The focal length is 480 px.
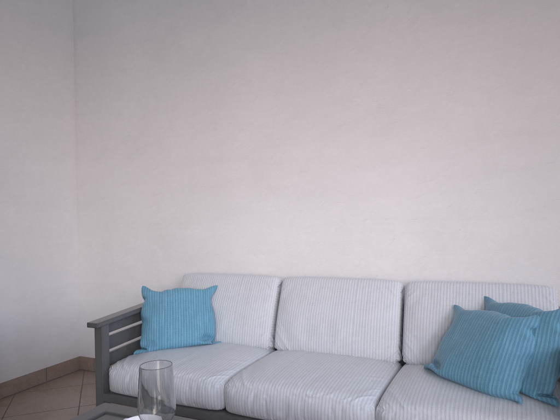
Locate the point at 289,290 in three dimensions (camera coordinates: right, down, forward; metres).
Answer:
(0.05, 0.43, 2.63)

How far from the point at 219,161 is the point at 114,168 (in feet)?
2.88

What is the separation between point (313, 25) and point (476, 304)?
1749mm

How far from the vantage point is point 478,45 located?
2418mm

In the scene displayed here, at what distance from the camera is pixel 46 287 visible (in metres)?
3.34

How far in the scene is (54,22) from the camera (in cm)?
346

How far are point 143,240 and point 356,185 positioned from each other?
1541 mm

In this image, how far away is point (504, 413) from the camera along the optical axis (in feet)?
5.50

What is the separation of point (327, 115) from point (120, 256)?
1770 mm

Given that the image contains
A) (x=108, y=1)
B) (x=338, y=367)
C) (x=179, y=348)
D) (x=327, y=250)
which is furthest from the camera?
(x=108, y=1)

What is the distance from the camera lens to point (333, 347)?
2401 millimetres

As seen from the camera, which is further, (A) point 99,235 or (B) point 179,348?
(A) point 99,235

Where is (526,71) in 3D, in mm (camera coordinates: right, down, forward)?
(1184, -662, 2326)

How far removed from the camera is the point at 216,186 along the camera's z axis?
3074mm

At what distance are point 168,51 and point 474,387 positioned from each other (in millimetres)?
2672

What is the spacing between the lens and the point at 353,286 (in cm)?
248

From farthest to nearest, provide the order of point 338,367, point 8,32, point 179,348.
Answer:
point 8,32
point 179,348
point 338,367

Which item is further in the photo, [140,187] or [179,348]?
[140,187]

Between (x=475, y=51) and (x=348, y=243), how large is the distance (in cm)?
118

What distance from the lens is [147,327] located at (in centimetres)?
256

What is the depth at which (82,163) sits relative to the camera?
3.57m

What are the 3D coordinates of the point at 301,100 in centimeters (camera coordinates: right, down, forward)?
(12, -64, 283)

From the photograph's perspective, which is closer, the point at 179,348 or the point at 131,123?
the point at 179,348
